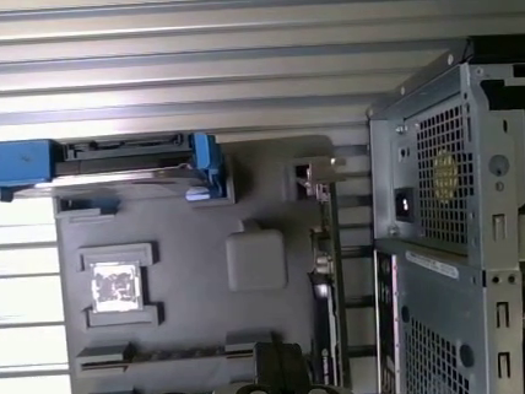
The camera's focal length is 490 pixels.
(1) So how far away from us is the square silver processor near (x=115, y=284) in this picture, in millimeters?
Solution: Approximately 359 mm.
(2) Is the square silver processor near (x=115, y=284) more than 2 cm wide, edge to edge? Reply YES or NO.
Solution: YES.
